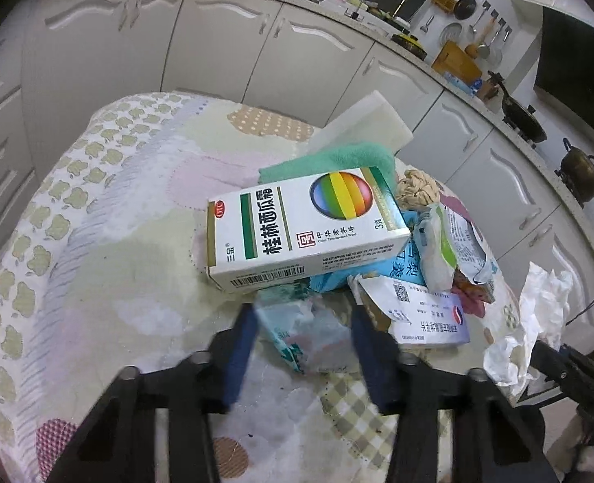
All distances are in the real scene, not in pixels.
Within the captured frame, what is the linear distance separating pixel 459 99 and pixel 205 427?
1413 millimetres

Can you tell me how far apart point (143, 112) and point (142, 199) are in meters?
0.138

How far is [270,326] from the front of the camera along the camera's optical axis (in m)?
0.124

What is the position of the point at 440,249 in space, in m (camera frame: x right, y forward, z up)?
(0.109, 0.169, -0.005)

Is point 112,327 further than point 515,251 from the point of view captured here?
No

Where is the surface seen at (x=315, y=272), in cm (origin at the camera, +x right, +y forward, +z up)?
(1.0, 13.4, -1.6)

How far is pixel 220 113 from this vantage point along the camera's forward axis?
25.1 cm

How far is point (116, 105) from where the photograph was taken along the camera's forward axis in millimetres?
198

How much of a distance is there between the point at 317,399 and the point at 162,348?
3.34 inches

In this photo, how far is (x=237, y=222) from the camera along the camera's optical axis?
0.423ft

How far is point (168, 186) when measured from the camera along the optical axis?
165 mm

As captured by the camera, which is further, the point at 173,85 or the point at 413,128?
the point at 413,128

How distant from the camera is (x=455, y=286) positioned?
230 millimetres

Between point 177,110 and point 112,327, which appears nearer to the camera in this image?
point 112,327

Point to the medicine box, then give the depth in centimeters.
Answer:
(307,226), 12.5 centimeters

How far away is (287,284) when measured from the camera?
0.465 ft

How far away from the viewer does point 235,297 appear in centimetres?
13.7

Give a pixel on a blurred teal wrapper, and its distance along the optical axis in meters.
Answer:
(303, 332), 0.123 meters

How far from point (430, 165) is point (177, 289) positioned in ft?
4.172
